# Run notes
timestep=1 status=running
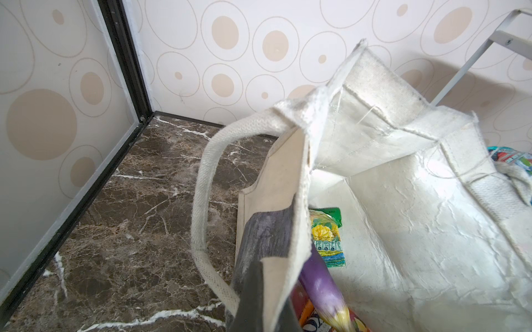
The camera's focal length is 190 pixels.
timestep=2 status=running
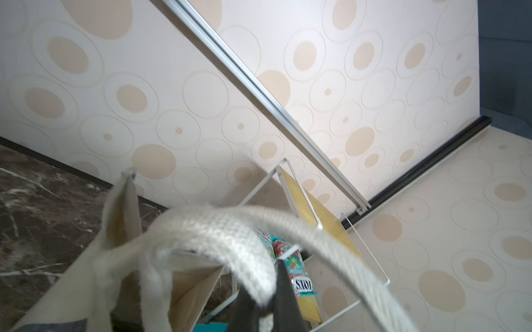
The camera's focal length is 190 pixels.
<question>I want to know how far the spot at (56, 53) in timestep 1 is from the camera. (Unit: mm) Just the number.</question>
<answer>297</answer>
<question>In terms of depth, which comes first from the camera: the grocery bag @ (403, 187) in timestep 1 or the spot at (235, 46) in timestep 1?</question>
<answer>grocery bag @ (403, 187) in timestep 1</answer>
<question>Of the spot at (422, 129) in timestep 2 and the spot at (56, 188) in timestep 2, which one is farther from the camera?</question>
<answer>spot at (422, 129) in timestep 2</answer>
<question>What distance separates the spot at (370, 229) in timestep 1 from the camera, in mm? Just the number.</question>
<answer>294</answer>
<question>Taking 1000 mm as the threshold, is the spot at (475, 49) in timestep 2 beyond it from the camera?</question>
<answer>no</answer>
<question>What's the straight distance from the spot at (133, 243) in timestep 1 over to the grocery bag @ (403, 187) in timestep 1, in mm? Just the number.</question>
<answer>410</answer>
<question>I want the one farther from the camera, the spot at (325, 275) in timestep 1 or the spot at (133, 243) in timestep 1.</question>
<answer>spot at (133, 243) in timestep 1</answer>
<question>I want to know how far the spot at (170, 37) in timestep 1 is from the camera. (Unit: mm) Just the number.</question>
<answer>411</answer>
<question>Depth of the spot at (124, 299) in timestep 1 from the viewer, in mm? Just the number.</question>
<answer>265</answer>
